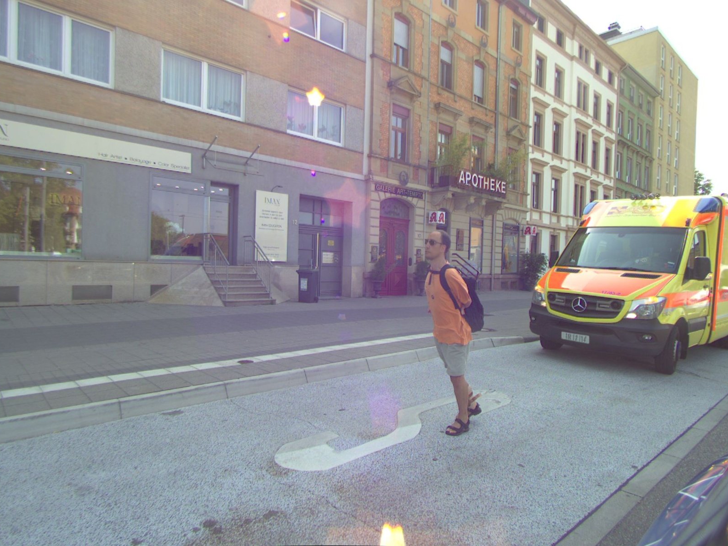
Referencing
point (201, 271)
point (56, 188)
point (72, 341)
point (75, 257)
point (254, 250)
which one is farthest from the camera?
point (56, 188)

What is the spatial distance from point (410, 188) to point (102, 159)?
38.7 feet

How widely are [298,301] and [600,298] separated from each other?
8.96 metres

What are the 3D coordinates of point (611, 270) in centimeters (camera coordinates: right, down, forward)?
(374, -5, 718)

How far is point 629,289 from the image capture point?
6.60 metres

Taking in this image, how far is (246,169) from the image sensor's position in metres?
13.9

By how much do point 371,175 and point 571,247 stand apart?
10247 millimetres

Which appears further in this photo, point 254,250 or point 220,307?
point 254,250

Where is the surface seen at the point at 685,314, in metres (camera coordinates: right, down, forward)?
(4.70, 0.58, 7.01)

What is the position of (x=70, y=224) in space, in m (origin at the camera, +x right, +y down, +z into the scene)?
(-8.37, -1.34, 12.28)

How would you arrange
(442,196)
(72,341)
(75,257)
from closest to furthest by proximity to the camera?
1. (72,341)
2. (75,257)
3. (442,196)

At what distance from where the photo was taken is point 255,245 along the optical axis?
543 inches

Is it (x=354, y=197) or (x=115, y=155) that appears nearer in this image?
(x=115, y=155)

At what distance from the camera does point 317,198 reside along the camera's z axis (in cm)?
1673

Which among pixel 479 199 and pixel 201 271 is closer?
pixel 201 271

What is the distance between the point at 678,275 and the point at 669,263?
0.44 meters

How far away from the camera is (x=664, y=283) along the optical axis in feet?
21.7

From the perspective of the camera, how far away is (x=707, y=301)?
7.51 metres

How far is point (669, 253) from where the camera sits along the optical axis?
7.29m

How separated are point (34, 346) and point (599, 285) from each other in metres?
8.20

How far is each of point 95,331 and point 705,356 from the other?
10.3 metres

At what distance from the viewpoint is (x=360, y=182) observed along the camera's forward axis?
1754 centimetres

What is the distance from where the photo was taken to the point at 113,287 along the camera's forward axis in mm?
11404
